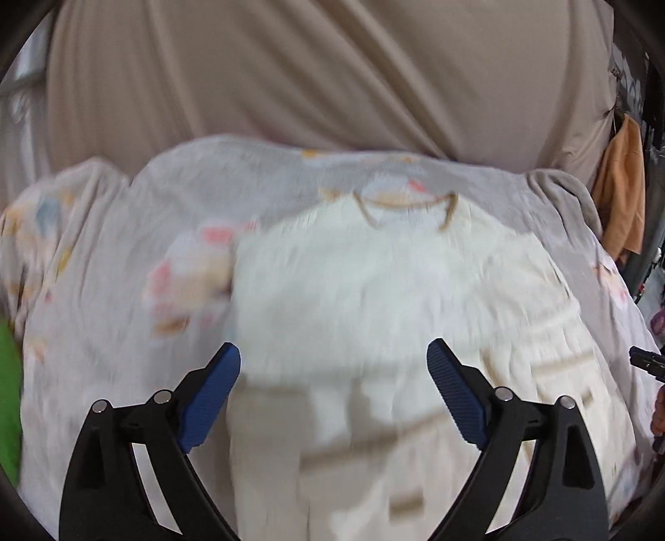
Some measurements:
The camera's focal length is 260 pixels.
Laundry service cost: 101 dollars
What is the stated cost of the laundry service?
The laundry service costs 101 dollars.
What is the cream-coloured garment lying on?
It is lying on a pale grey sheet with a colourful print.
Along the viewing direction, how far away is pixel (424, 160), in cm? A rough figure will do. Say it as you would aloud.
fifty-one centimetres
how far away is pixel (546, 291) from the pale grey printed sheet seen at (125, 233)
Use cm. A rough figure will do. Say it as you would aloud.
seventy-one centimetres
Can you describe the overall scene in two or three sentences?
A cream garment with a tan-edged neckline is spread out on a pale, printed sheet, with a large beige fabric-covered surface behind it. Two black gripper fingers with blue pads reach in from the bottom of the view. An orange-brown cloth hangs at the right, and a bit of green shows at the left edge.
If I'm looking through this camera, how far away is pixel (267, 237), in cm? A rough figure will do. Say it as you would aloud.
thirty-four centimetres
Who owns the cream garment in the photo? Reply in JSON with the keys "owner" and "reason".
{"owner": null, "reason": "The photo can't show who owns the garment."}
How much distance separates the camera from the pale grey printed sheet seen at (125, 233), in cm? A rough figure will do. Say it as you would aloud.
thirty-two centimetres
